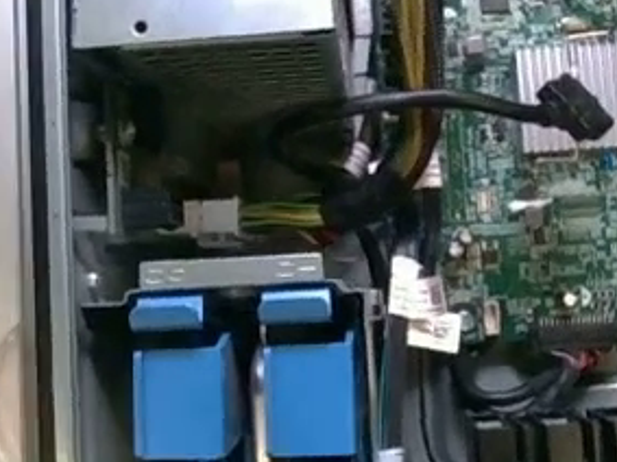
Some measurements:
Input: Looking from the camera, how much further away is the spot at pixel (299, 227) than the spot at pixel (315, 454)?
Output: 0.077 metres
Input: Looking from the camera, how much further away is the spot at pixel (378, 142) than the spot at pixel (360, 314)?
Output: 0.145 metres
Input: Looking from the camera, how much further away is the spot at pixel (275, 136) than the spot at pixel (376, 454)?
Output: 0.079 metres
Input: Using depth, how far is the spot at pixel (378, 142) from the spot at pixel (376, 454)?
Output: 0.170 metres
